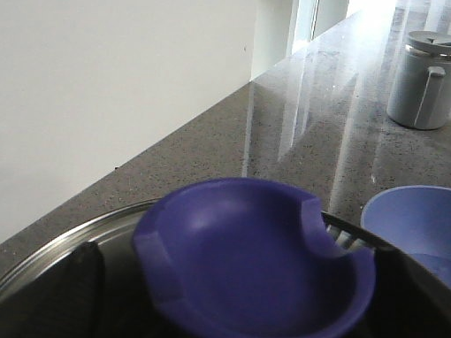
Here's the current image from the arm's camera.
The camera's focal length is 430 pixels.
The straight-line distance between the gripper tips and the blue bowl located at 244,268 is 0.4 centimetres.
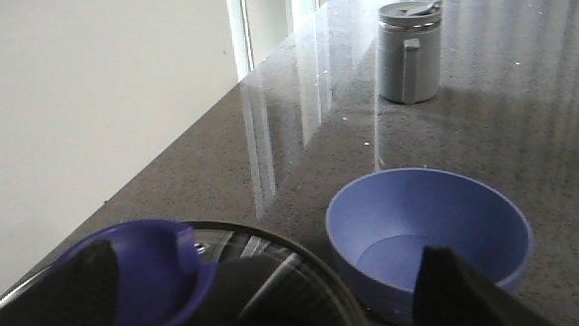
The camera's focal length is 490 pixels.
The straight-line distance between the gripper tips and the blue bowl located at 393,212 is 35.0 centimetres.
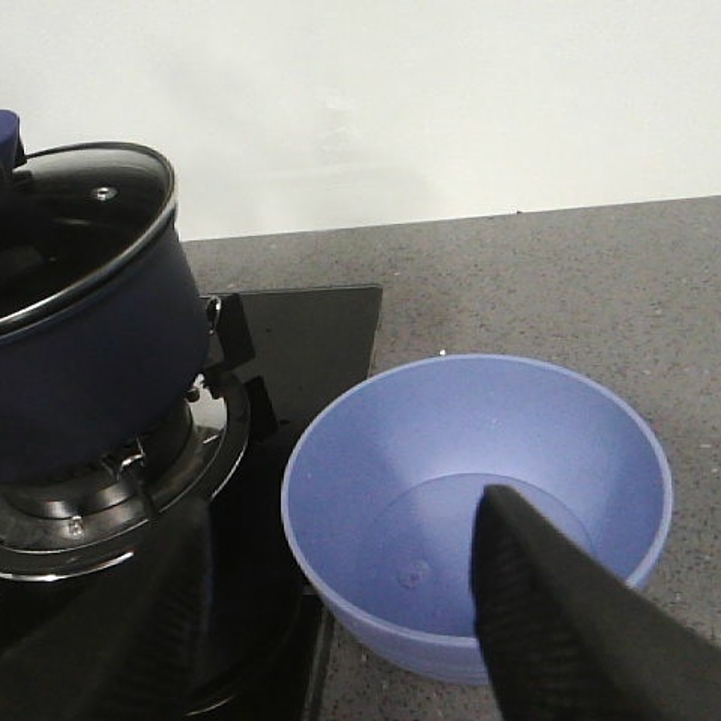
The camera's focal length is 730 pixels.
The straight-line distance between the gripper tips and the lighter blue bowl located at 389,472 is 24.7 centimetres.
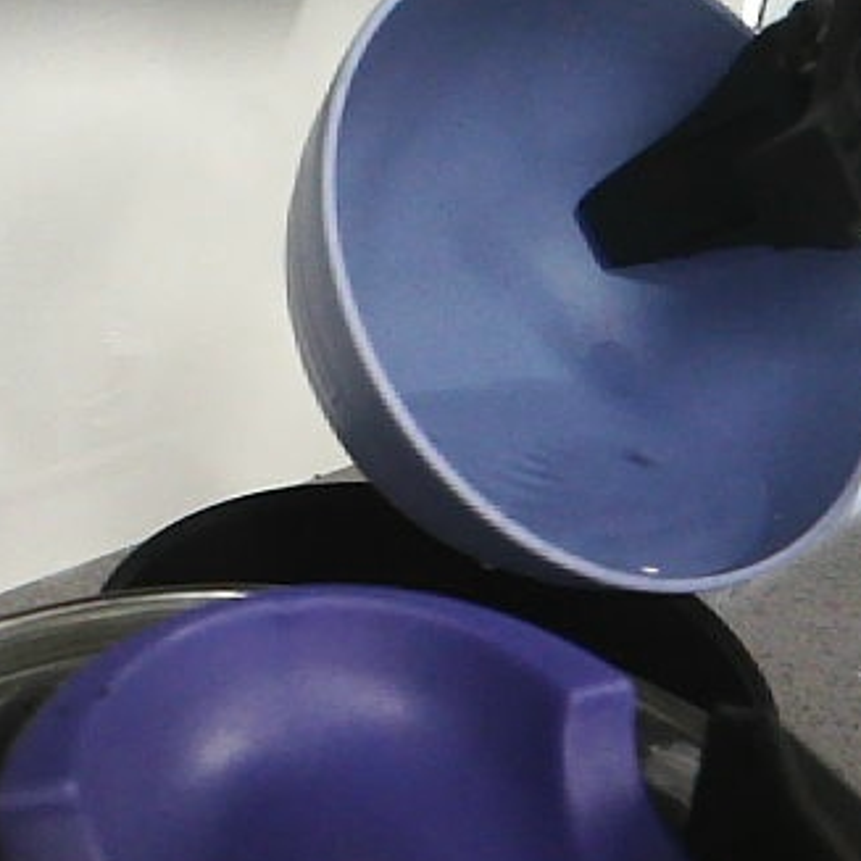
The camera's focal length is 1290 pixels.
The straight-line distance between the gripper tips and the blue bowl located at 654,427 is 21.4 centimetres.
